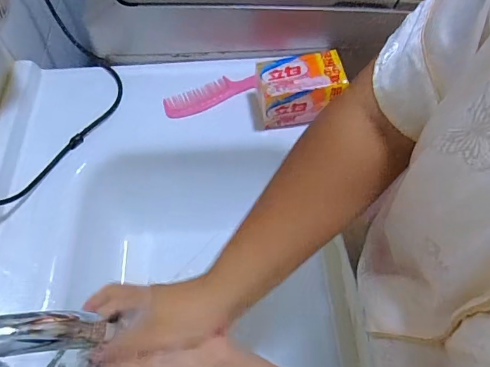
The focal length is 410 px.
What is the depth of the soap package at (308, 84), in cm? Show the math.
Edges: (258, 97), (348, 81)
Real span: about 13.0 cm
Span in pixels = sqrt((348 - 258)^2 + (97 - 81)^2) = 91 px
Depth = focal length * real span / span in pixels = 410 * 13.0 / 91 = 58.6 cm
